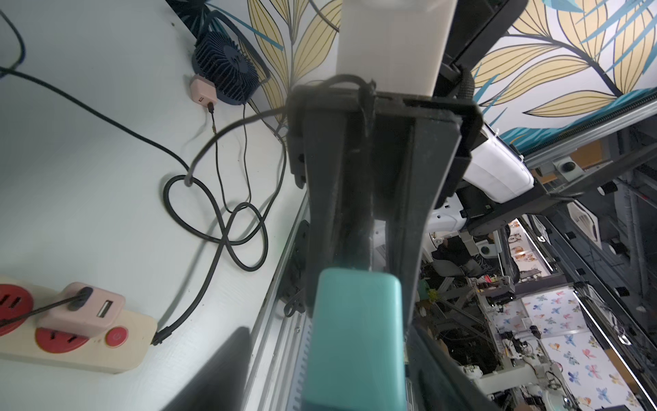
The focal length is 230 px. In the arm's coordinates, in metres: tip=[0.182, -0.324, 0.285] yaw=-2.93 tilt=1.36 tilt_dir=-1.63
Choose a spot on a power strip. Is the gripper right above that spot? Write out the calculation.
Power strip: at (88, 356)
Going straight down, the gripper lands at: (103, 392)
Gap right in the image ≈ -0.031 m
Gap up in the image ≈ 0.019 m
Image right, in the arm's axes = (cos(yaw), sin(yaw)) = (cos(-2.93), sin(-2.93)) = (-0.978, -0.210)
Image up, in the arm's axes = (-sin(yaw), cos(yaw)) = (0.210, -0.978)
Move = gap right * image right + gap up * image up = -0.031 * (-0.978, -0.210) + 0.019 * (0.210, -0.978) = (0.034, -0.012) m
New position = tip + move = (0.182, -0.324) + (0.034, -0.012) = (0.216, -0.336) m
Length of the move = sqrt(0.034^2 + (-0.012)^2) = 0.036 m
Lined up (within 0.02 m)? 0.036 >= 0.02, so no
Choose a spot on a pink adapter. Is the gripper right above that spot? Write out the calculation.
Pink adapter: at (67, 318)
Going straight down, the gripper lands at: (103, 392)
Gap right in the image ≈ -0.063 m
Gap up in the image ≈ 0.031 m
Image right, in the arm's axes = (cos(yaw), sin(yaw)) = (cos(-2.93), sin(-2.93)) = (-0.978, -0.210)
Image up, in the arm's axes = (-sin(yaw), cos(yaw)) = (0.210, -0.978)
Move = gap right * image right + gap up * image up = -0.063 * (-0.978, -0.210) + 0.031 * (0.210, -0.978) = (0.068, -0.017) m
New position = tip + move = (0.182, -0.324) + (0.068, -0.017) = (0.250, -0.341) m
Length of the move = sqrt(0.068^2 + (-0.017)^2) = 0.070 m
Lined up (within 0.02 m)? 0.070 >= 0.02, so no
